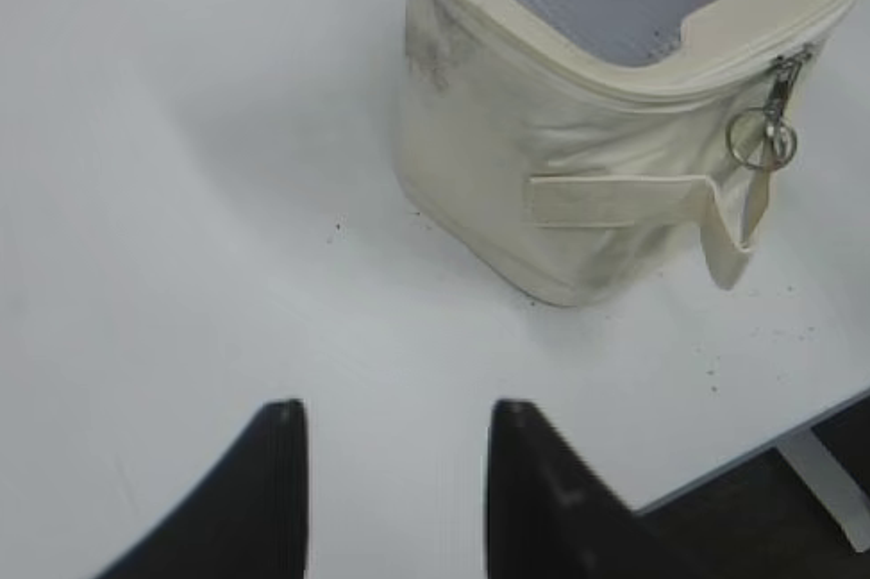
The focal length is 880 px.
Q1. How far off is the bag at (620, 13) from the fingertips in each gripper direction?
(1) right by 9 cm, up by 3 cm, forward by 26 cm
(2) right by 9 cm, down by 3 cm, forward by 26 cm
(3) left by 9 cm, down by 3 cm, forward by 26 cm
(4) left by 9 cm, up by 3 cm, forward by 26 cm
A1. 1

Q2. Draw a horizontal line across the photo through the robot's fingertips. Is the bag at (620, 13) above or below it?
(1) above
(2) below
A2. 1

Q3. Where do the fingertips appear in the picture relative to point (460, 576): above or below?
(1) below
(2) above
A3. 2

